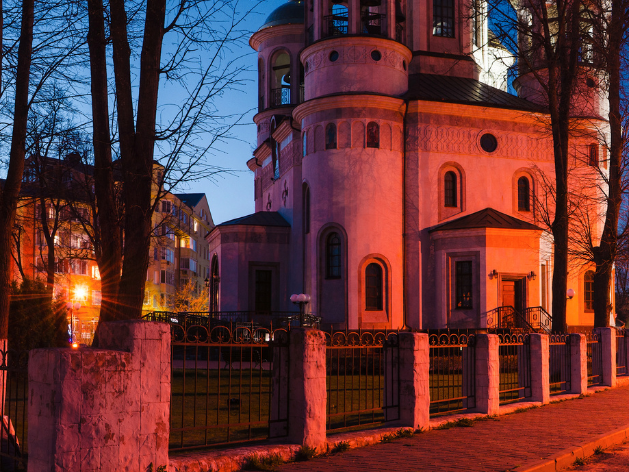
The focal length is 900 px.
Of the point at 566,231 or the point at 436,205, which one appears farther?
the point at 436,205

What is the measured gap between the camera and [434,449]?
32.6 ft

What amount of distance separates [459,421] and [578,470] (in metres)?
3.11

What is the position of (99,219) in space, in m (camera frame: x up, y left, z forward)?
(0.19, 2.33, 9.72)

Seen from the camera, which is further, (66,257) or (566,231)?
(66,257)

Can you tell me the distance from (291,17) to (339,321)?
17.8 meters

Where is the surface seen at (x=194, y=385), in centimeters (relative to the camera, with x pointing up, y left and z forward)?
(-152, 124, 941)

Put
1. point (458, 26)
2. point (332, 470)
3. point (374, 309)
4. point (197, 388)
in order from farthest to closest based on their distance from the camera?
point (458, 26) > point (374, 309) > point (197, 388) > point (332, 470)

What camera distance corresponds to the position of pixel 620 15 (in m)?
20.6

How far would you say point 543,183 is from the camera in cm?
3591

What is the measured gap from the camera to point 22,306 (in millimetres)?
19947

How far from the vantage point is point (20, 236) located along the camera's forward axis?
103 feet

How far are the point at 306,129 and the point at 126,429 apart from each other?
92.9 feet

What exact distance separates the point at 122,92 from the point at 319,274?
82.9 feet

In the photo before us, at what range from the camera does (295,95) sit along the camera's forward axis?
43515 millimetres

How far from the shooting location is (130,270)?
340 inches

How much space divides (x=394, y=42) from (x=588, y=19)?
1423 cm

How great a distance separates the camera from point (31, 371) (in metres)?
6.79

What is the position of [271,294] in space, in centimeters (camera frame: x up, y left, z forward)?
(-241, 184, 3839)

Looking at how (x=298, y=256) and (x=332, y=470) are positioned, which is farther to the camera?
(x=298, y=256)

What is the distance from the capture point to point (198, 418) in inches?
506

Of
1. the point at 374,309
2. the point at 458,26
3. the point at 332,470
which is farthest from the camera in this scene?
the point at 458,26

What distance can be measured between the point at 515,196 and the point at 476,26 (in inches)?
336
